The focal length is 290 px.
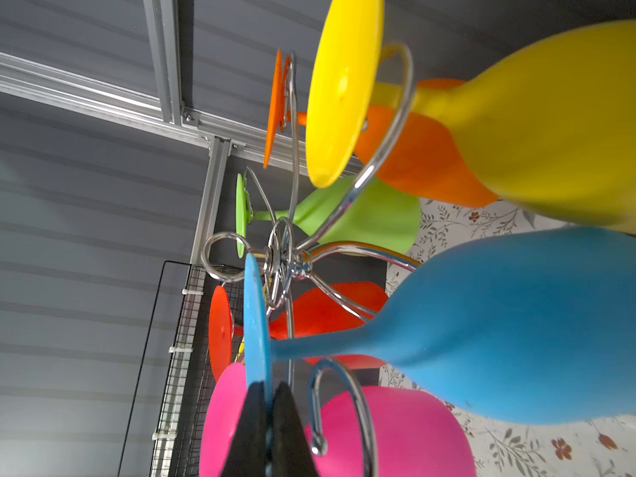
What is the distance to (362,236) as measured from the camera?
274 mm

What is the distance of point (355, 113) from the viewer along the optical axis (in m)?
0.10

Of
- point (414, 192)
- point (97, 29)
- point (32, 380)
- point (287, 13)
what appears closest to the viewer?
point (414, 192)

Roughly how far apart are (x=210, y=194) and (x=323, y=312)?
34.0cm

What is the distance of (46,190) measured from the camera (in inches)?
16.23

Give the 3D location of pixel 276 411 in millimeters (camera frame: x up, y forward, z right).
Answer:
(-44, 78, -12)

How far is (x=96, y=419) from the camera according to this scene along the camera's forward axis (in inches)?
16.25

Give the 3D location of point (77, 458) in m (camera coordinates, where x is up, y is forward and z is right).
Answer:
(-0.320, 0.397, -0.372)

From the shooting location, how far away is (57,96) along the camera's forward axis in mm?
422

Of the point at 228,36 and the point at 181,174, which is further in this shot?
the point at 181,174

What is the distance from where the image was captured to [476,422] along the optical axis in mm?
404

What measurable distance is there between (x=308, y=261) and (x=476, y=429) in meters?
0.36

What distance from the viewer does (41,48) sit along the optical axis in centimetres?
36.9

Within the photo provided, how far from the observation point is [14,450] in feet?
1.20

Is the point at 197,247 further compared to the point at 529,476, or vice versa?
the point at 197,247

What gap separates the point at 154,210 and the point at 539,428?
0.59 meters

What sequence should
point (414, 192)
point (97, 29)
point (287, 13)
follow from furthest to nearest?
1. point (97, 29)
2. point (287, 13)
3. point (414, 192)

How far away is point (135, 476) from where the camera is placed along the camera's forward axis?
0.43 meters

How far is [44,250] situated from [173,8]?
1.314ft

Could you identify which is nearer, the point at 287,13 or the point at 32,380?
the point at 287,13

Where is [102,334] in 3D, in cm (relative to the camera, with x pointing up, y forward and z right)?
(-14.9, 42.8, -35.4)

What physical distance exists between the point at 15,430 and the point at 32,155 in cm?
40.3

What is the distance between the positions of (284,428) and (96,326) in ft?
1.67
